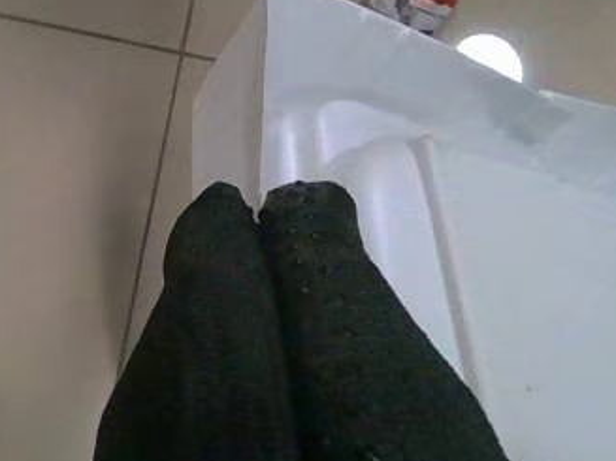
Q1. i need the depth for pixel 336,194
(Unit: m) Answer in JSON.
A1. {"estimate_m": 0.090}

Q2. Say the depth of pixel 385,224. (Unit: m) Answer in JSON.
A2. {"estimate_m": 0.140}

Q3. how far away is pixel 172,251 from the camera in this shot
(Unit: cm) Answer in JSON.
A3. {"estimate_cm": 7.9}

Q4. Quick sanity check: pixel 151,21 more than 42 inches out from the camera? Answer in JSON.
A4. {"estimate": false}

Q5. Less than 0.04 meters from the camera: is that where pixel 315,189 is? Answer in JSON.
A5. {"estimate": false}

